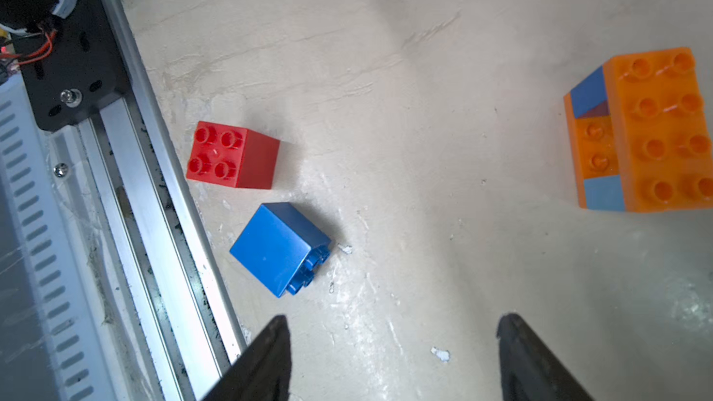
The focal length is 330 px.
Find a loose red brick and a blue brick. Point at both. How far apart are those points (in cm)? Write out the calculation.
Loose red brick: pixel (233, 154), depth ≈ 18.5 cm
Blue brick: pixel (280, 247), depth ≈ 18.0 cm
Difference across the image ≈ 5.6 cm
Depth difference = 18.5 - 18.0 = 0.5 cm
Total distance = √(difference across the image² + depth difference²) = √(5.6² + 0.5²) = 5.6 cm
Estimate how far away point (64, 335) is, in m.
0.22
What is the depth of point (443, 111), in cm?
20.8
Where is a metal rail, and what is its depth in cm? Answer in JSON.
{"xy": [136, 166], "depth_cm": 23.3}
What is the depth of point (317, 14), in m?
0.23
